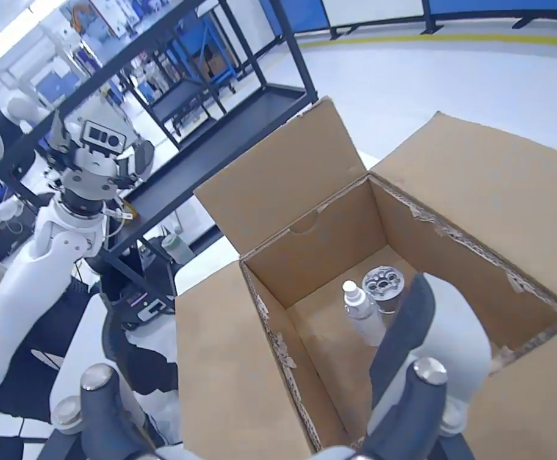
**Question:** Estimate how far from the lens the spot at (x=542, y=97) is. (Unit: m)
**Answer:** 1.51 m

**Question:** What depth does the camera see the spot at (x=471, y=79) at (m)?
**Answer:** 1.87 m

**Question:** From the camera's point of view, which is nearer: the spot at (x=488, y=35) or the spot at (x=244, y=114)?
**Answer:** the spot at (x=244, y=114)

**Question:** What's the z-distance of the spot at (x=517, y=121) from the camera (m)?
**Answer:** 1.48 m

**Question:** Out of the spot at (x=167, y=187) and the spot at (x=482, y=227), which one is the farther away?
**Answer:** the spot at (x=167, y=187)

